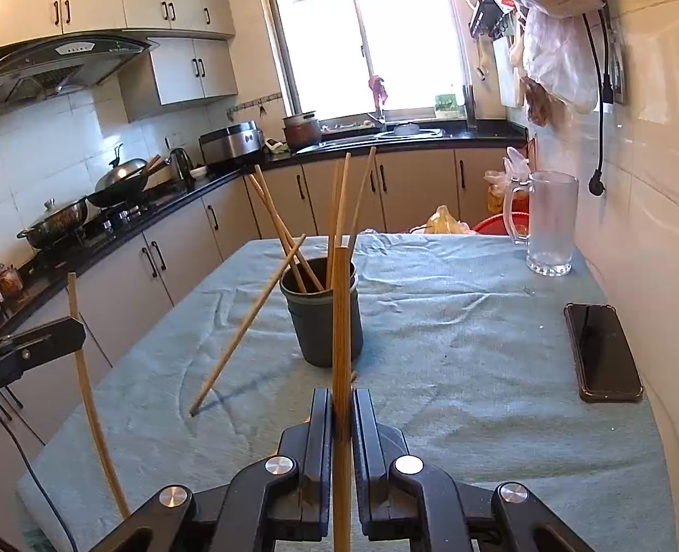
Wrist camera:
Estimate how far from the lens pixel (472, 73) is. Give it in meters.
1.566 m
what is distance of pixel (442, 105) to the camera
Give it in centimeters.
177.5 cm
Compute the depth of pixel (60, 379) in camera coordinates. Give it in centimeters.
76.3 cm
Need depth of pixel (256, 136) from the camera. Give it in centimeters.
174.6 cm
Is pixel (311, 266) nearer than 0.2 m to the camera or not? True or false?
false
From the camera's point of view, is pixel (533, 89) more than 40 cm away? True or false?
true
